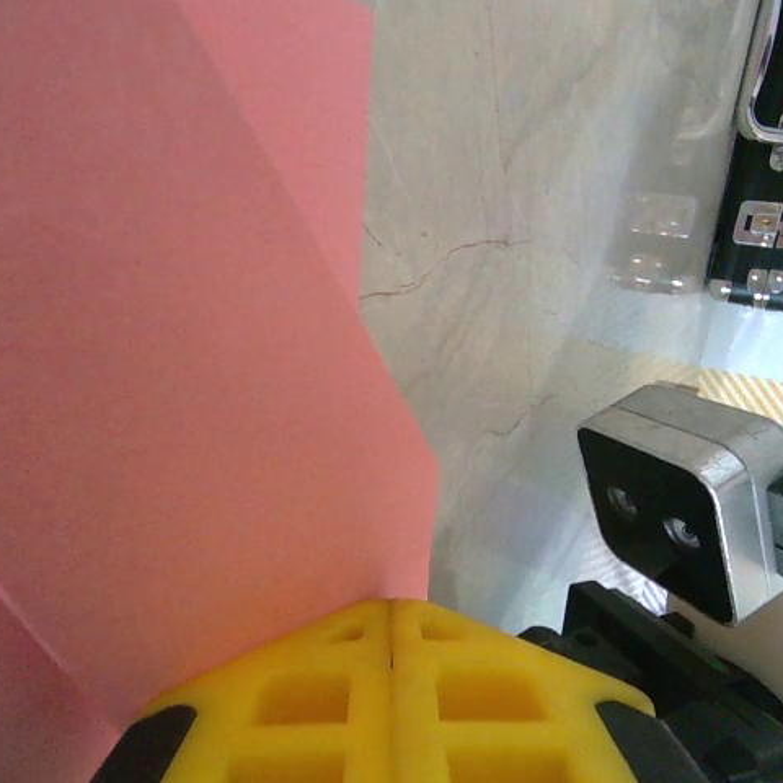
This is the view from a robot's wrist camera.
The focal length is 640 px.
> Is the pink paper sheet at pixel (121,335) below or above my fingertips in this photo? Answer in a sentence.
The pink paper sheet at pixel (121,335) appears above the fingertips in the photo.
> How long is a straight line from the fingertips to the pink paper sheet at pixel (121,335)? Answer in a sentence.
I'd put it at 6.0 cm.
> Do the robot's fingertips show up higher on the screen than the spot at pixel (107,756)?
Yes.
